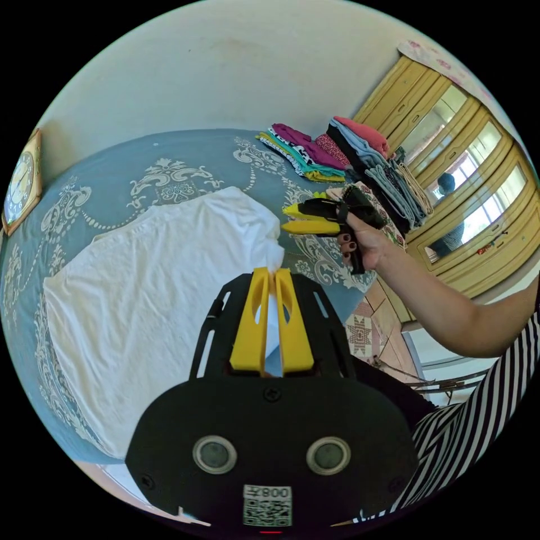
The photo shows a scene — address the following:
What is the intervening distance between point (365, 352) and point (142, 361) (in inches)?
57.89

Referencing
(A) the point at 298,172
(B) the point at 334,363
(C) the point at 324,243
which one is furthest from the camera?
(A) the point at 298,172

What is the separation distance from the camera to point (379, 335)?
49.23 inches

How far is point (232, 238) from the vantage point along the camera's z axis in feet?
1.150

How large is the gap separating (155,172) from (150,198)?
0.126m

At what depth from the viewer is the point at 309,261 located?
421 millimetres

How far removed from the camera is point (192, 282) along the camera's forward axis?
0.281 m

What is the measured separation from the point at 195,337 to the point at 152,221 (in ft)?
0.909

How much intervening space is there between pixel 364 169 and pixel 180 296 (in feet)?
3.853

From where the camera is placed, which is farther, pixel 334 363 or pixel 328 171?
pixel 328 171

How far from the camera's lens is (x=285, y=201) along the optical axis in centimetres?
50.3

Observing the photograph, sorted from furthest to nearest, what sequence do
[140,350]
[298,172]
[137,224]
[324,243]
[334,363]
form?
1. [298,172]
2. [324,243]
3. [137,224]
4. [140,350]
5. [334,363]

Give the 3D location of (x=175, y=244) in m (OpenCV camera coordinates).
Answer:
(-0.207, -0.064, 0.298)

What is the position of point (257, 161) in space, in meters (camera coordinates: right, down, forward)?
(-0.064, -0.475, 0.568)

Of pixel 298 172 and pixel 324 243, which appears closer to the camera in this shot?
pixel 324 243

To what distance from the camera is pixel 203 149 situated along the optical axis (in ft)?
1.598

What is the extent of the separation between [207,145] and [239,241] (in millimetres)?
533

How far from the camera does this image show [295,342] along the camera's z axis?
0.230 feet

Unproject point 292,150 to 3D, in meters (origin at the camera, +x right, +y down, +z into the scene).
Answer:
(0.090, -0.562, 0.586)

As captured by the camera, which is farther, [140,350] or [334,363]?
[140,350]

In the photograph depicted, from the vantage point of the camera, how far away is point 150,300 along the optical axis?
0.777 ft

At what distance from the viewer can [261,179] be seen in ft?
1.700

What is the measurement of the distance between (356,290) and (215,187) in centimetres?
53.7
